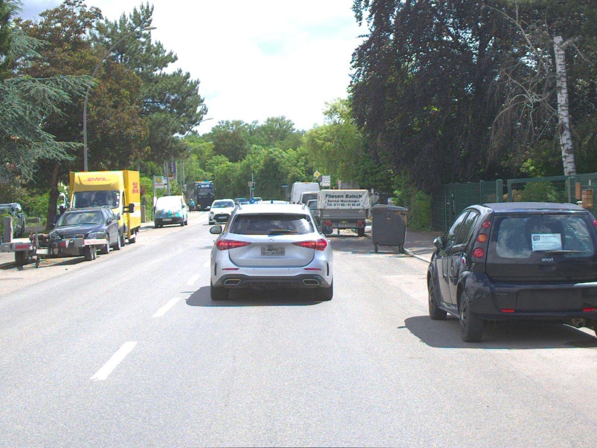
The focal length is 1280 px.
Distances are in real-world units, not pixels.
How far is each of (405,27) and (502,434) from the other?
38.1m

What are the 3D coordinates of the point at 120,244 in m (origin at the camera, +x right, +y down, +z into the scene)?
(-5.48, 0.63, 39.26)

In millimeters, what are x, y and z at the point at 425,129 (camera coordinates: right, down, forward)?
(4445, -3301, 44908)

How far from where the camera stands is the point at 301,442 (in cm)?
804

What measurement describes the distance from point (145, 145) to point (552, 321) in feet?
173

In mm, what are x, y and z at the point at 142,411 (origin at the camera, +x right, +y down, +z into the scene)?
(-1132, 1350, 9278)

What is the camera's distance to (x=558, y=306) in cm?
1301

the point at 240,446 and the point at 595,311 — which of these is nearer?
the point at 240,446

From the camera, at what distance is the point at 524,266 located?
42.8 ft

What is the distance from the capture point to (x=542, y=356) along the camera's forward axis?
40.7ft

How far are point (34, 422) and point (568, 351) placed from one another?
602 centimetres

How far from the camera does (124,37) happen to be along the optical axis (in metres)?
74.2

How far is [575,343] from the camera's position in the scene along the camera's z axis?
1346 centimetres

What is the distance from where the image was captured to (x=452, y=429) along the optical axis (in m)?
8.44

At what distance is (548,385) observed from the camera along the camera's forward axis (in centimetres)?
1053

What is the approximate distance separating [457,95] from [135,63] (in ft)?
105

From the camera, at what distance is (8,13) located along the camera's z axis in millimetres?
33736

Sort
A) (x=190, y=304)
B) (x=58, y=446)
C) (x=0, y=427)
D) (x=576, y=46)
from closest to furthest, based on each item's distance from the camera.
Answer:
(x=58, y=446), (x=0, y=427), (x=190, y=304), (x=576, y=46)

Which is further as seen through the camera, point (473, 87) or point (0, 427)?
point (473, 87)

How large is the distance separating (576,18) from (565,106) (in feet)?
8.78

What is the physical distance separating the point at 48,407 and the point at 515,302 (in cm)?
565

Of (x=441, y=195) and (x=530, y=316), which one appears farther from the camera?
(x=441, y=195)

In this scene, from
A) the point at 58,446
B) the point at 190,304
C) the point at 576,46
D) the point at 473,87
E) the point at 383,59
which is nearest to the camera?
the point at 58,446
